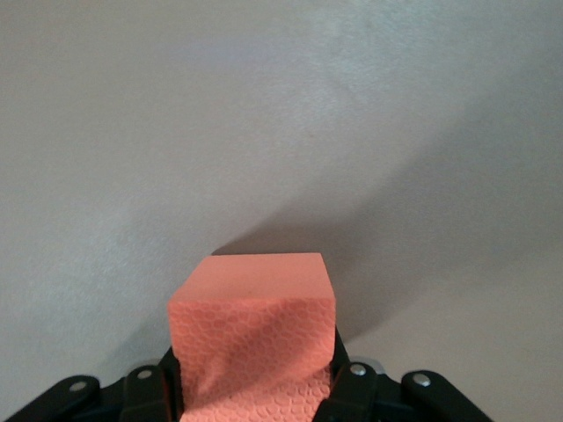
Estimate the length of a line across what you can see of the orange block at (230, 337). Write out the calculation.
True span ≈ 5.8 cm
Endpoints: (171, 337), (333, 337)
Span in pixels = 333 − 171 = 162 px
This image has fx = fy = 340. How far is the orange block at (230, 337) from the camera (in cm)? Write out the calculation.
Depth = focal length × true span / span in pixels = 340 × 5.8 / 162 = 12.2 cm
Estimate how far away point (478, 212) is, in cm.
17.4
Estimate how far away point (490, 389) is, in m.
0.187
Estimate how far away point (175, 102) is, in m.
0.172
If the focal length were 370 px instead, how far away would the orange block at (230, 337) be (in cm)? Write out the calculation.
Depth = focal length × true span / span in pixels = 370 × 5.8 / 162 = 13.2 cm
